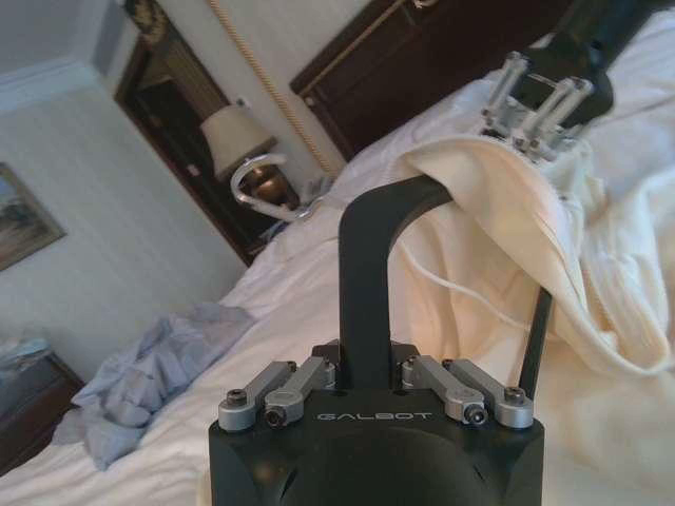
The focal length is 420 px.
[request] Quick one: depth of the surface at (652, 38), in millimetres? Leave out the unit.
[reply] 668
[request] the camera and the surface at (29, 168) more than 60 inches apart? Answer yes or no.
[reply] yes
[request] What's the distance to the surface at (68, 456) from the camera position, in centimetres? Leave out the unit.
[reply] 89.6
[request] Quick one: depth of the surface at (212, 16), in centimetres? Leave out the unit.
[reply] 231.3
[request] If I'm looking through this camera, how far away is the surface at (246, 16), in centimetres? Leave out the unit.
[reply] 219.9
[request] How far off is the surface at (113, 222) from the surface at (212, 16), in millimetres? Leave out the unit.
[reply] 1717
